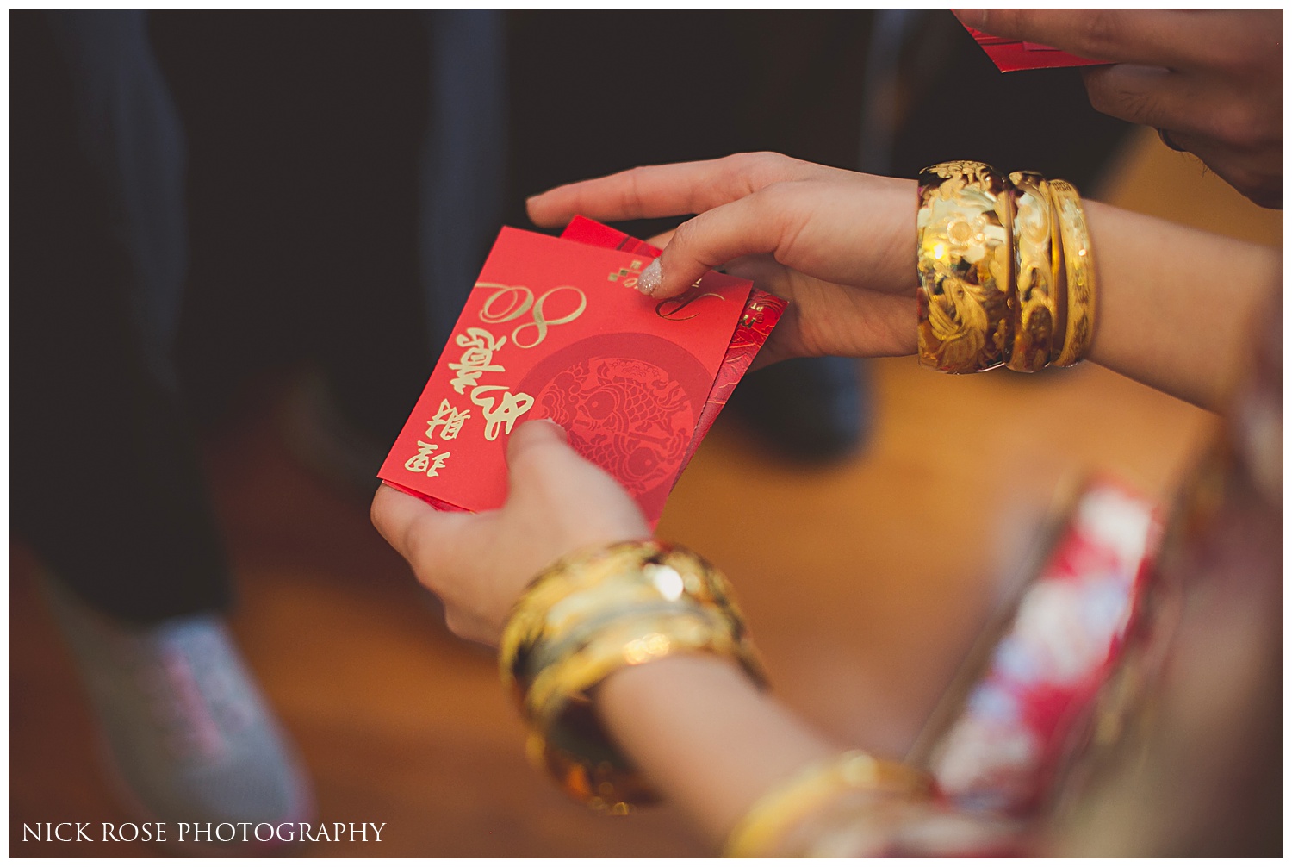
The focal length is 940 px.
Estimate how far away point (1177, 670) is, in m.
0.233
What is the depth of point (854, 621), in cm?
65.6
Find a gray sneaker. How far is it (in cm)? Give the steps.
Location: (185, 729)
Endpoints: (51, 582), (281, 845)
Size in pixels = sqrt((281 - 51)^2 + (845 - 582)^2) = 349 px
True size: about 22.0 cm
Distance from the camera = focal length * true size / size in pixels = 940 * 22.0 / 349 = 59.3 cm
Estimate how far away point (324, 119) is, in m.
0.534
